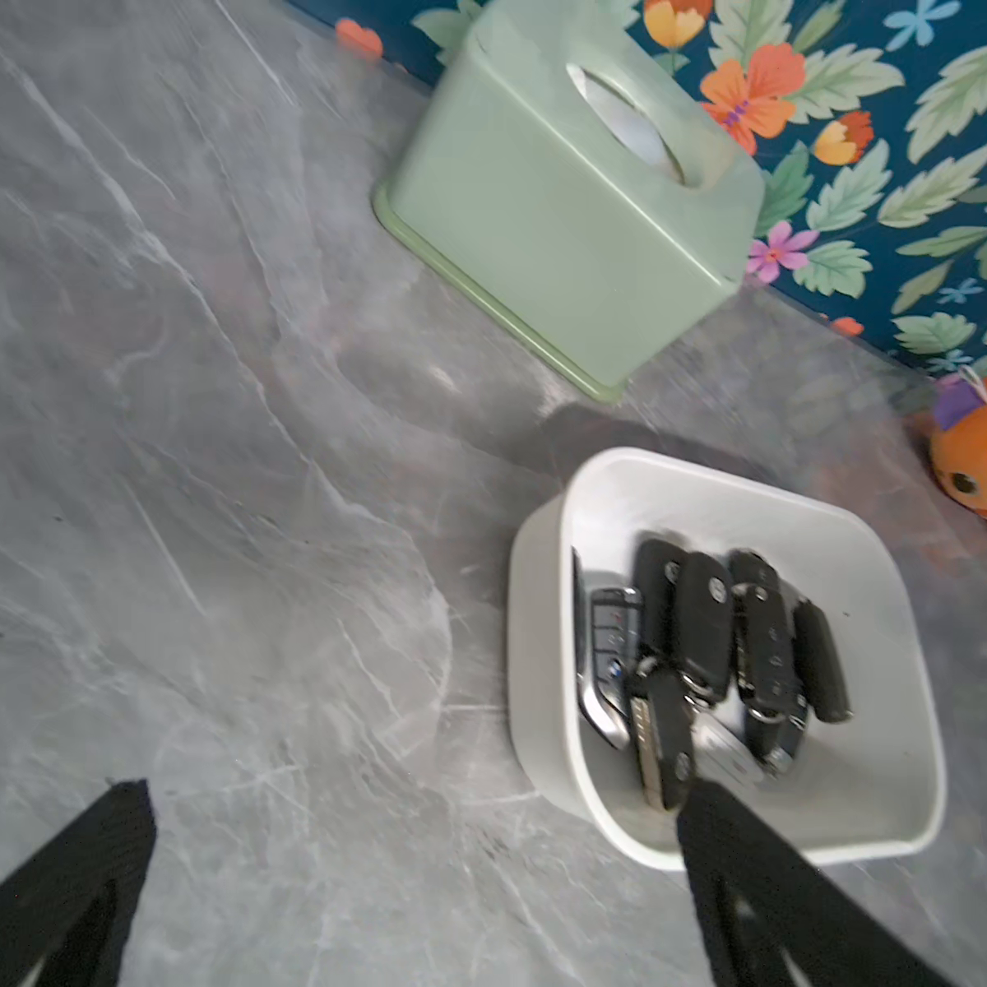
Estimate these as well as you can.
fingertip plane to the black car key at (702, 598) ... 18 centimeters
distance, fingertips to the white storage box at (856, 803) ... 32 centimeters
the black car key at (702, 598) left-right relation to gripper ... right
